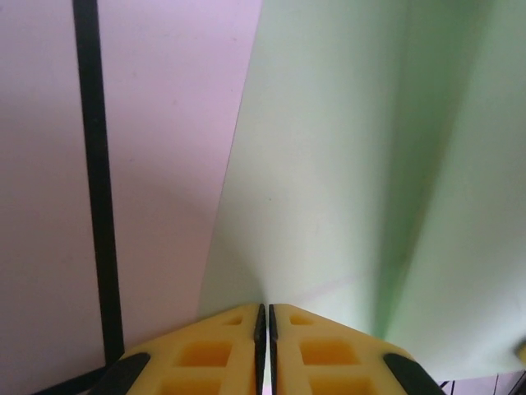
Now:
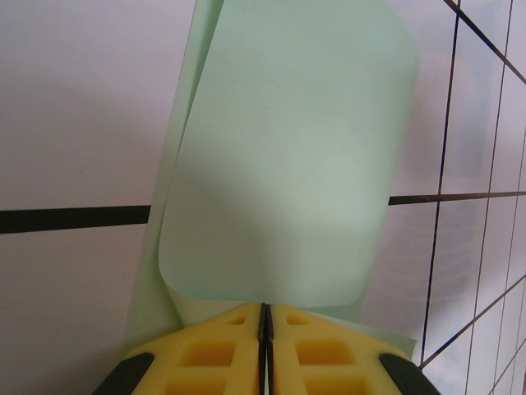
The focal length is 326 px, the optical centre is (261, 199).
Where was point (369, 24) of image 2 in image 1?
out of view
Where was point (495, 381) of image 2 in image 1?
out of view
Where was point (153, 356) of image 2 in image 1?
on the gripper
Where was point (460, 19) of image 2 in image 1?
out of view
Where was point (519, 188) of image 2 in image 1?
out of view
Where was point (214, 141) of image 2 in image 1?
out of view
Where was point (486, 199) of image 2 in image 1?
out of view
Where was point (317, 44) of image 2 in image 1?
out of view
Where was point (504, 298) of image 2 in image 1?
out of view
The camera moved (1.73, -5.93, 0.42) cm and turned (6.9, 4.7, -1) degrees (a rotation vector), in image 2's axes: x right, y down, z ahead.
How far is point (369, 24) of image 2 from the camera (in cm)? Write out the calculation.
Same point in image 1: out of view, so can't triangulate
Estimated depth ≈ 11.9 cm
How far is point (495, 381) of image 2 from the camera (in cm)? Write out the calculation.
Same point in image 1: out of view, so can't triangulate
Estimated depth ≈ 33.5 cm
